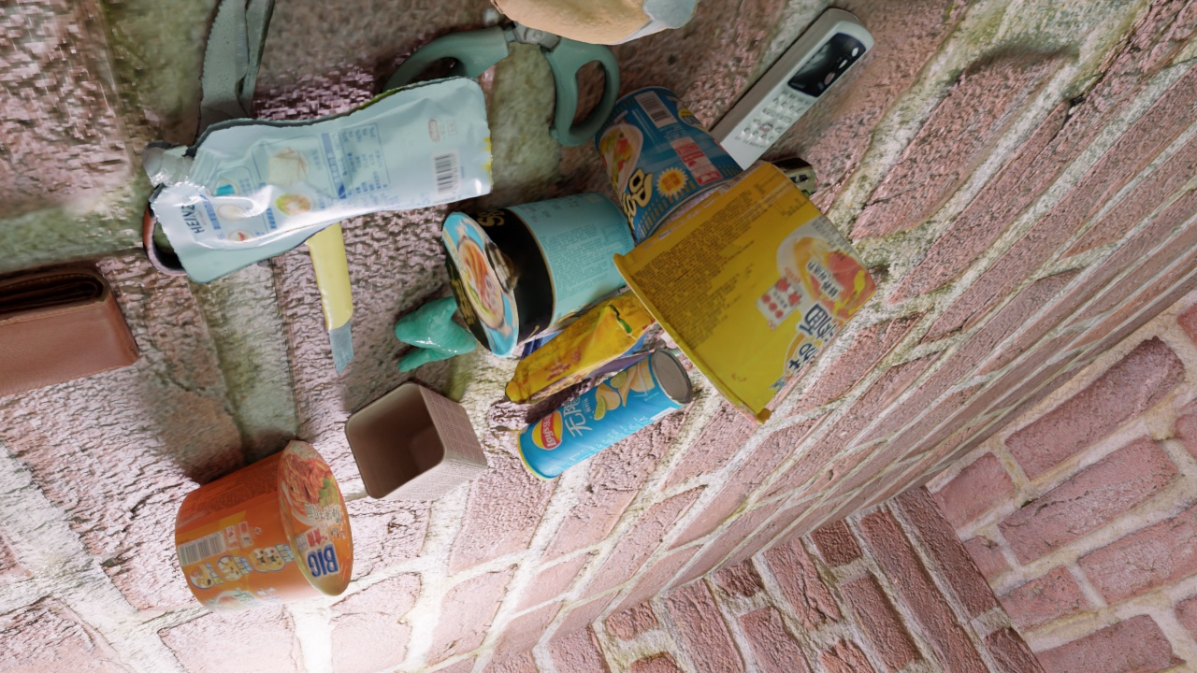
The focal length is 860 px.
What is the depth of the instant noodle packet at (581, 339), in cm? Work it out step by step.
Opposite edges: (511, 401), (643, 305)
Physical size across the view ≈ 13.1 cm
Size in pixels = √((643 - 511)² + (401 - 305)²) = 163 px
Depth = focal length × physical size / size in pixels = 860 × 13.1 / 163 = 69.1 cm
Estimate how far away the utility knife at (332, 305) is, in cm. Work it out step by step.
Opposite edges: (322, 229), (351, 359)
Physical size across the view ≈ 9.8 cm
Size in pixels = √((351 - 322)² + (359 - 229)²) = 133 px
Depth = focal length × physical size / size in pixels = 860 × 9.8 / 133 = 63.4 cm
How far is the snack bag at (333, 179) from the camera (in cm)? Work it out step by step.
Opposite edges: (156, 221), (487, 115)
Physical size across the view ≈ 20.2 cm
Size in pixels = √((487 - 156)² + (221 - 115)²) = 348 px
Depth = focal length × physical size / size in pixels = 860 × 20.2 / 348 = 49.9 cm
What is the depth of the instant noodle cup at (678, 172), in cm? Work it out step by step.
Opposite edges: (620, 98), (694, 202)
Physical size across the view ≈ 9.0 cm
Size in pixels = √((694 - 620)² + (202 - 98)²) = 128 px
Depth = focal length × physical size / size in pixels = 860 × 9.0 / 128 = 60.5 cm
